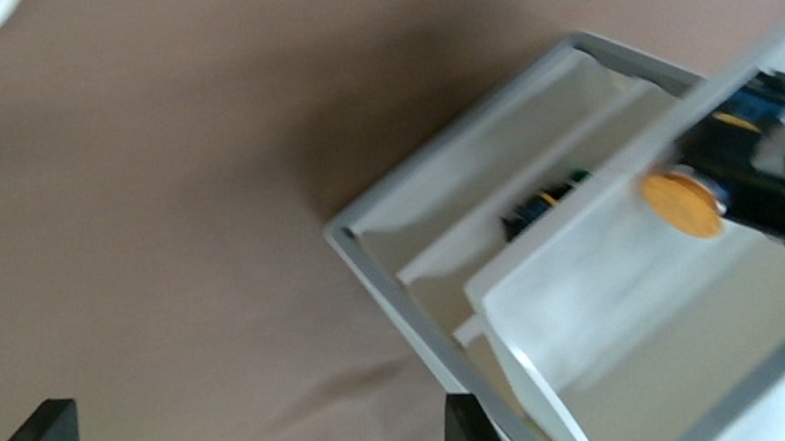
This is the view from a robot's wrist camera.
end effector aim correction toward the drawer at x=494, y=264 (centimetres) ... right by 10, up by 0
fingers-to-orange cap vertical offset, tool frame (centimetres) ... up by 4
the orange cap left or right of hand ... right
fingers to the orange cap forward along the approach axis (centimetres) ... 13
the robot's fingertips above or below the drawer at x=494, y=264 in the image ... below
